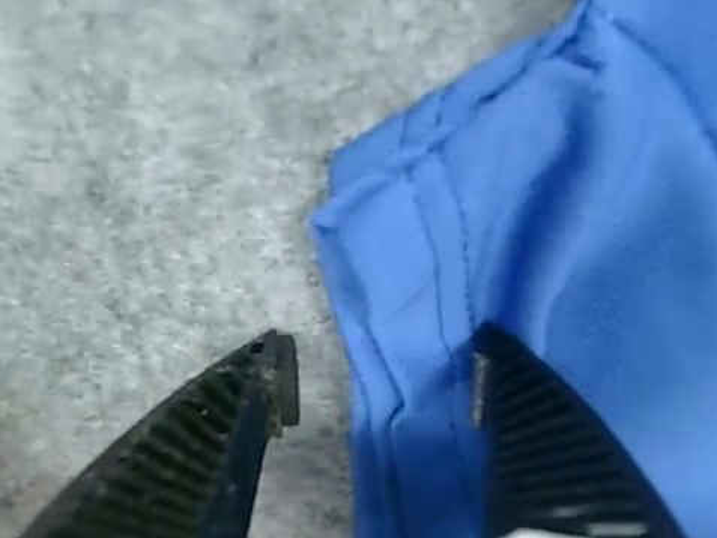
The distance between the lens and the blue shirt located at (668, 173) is 10cm.
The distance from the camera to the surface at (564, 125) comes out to 10cm.
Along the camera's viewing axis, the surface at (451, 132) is 10cm out.
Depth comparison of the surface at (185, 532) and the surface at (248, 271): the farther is the surface at (248, 271).
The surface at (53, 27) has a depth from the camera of 10cm.
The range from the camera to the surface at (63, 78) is 10cm.
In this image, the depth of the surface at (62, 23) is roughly 10cm.
